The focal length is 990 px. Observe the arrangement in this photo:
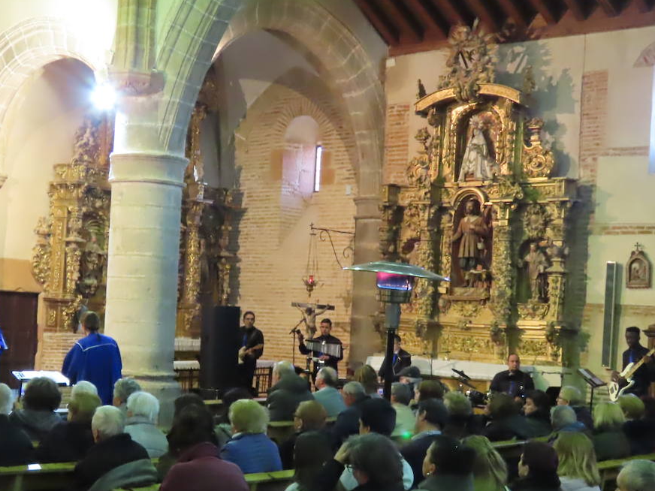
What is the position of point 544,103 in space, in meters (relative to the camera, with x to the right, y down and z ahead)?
(3.24, -2.11, 15.16)

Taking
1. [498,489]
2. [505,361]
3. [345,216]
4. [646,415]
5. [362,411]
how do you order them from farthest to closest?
[345,216], [505,361], [646,415], [362,411], [498,489]

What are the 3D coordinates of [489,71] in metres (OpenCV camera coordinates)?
(2.40, -2.59, 15.05)

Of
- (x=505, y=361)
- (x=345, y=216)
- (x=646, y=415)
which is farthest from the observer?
(x=345, y=216)

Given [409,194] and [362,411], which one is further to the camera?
[409,194]

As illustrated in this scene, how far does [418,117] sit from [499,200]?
2389 mm

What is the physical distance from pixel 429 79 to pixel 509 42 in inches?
56.4

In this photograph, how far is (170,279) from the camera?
12.0 metres

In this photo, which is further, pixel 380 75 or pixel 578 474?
pixel 380 75

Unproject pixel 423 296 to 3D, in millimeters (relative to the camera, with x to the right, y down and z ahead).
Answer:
(1483, 802, 15556)

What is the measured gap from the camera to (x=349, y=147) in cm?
1840

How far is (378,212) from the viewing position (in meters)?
16.8

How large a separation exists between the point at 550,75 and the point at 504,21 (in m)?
1.24

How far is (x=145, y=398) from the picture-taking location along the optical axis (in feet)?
19.9

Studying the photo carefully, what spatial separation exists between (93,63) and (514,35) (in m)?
6.52

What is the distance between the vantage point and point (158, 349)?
1177cm

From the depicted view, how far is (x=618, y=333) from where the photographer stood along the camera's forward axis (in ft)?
46.5

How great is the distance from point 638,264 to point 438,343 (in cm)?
325

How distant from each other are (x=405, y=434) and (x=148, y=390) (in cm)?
509

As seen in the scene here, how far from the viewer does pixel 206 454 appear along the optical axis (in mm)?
4872

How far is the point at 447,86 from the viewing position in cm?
1550

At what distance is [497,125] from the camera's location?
50.1 feet

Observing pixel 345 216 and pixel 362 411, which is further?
pixel 345 216
